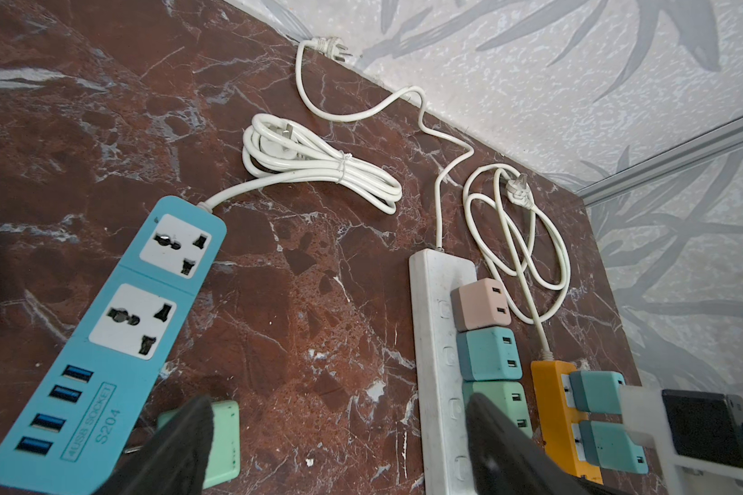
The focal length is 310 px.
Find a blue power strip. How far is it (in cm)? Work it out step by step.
Pixel: (117, 335)
Edge pixels: (75, 329), (154, 380)
Size in the image = sqrt((154 - 75)**2 + (380 - 329)**2) = 94 px
Actual size ~ 5.0 cm
Depth = focal length * actual size / size in the image = 310 * 5.0 / 94 = 16.5 cm
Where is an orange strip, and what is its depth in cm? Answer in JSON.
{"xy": [555, 415], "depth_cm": 35.9}
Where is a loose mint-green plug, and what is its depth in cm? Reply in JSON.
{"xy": [225, 443], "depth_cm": 18.8}
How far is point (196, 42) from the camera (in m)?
0.31
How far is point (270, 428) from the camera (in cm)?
22.6
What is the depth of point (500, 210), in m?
0.45
